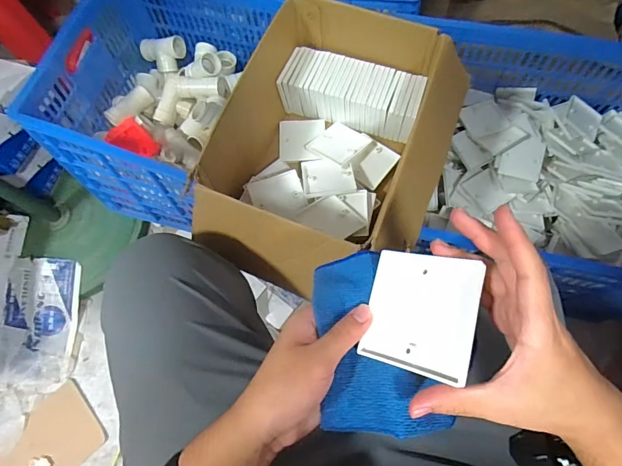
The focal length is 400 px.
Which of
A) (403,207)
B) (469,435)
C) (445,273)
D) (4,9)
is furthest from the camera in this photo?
(4,9)

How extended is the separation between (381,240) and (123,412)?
1.109 feet

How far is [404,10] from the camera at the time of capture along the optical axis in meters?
0.861

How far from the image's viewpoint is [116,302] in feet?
1.477

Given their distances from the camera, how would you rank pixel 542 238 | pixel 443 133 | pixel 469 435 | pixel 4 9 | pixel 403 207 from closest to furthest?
pixel 469 435 < pixel 403 207 < pixel 443 133 < pixel 542 238 < pixel 4 9

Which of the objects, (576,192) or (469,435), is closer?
(469,435)

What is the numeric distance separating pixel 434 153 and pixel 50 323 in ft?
3.417

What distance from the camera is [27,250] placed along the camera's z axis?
1.093m

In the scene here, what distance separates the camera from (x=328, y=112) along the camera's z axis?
719 millimetres

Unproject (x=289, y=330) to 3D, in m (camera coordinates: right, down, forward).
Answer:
(-0.016, 0.076, 0.315)

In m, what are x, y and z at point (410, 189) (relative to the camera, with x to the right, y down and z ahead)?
(0.134, -0.058, 0.536)

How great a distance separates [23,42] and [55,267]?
0.548m

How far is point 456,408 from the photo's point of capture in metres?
0.261

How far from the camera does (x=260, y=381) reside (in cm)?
30.5

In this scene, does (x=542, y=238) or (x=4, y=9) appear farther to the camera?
(x=4, y=9)

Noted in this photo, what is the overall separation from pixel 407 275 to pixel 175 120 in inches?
35.06

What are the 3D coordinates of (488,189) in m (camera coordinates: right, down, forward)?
(0.370, -0.091, 0.822)

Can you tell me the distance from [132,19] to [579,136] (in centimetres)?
106.1

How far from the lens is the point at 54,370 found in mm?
1047

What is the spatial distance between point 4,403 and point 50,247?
0.389 m

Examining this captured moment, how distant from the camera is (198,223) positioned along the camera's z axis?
0.538 meters

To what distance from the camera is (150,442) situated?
401 mm

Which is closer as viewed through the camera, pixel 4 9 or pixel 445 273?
pixel 445 273
